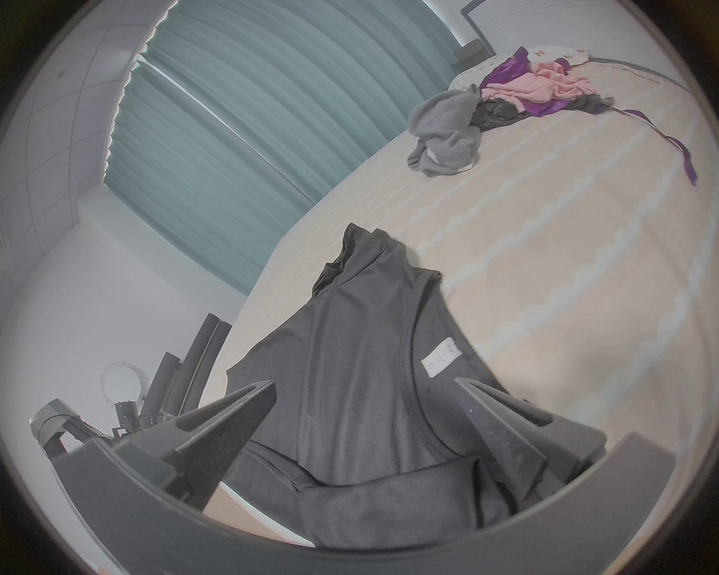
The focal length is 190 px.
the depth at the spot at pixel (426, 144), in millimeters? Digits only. 311
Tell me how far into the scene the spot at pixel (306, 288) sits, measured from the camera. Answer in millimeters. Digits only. 433
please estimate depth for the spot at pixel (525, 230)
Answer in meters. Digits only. 0.150
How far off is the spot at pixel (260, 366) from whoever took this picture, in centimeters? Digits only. 36.4
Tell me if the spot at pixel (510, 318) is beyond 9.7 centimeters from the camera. yes
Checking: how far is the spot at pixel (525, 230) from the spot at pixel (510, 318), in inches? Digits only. 3.8
